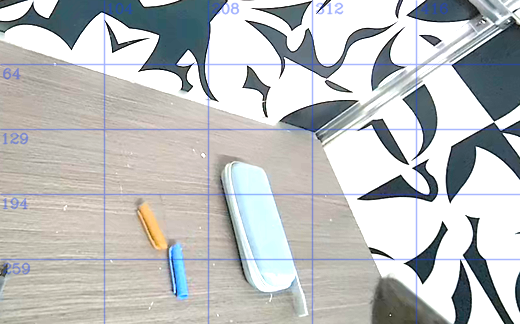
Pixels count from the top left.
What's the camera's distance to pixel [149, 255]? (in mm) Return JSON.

{"answer_mm": 500}

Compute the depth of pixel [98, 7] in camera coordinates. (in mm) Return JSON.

{"answer_mm": 519}

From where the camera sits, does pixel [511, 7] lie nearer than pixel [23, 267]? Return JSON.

{"answer": false}

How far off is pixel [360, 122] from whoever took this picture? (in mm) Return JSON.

{"answer_mm": 1004}

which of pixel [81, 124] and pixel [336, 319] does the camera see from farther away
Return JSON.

{"answer": "pixel [336, 319]"}

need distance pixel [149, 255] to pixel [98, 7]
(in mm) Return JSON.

{"answer_mm": 324}

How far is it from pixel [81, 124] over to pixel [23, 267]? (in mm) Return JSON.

{"answer_mm": 190}

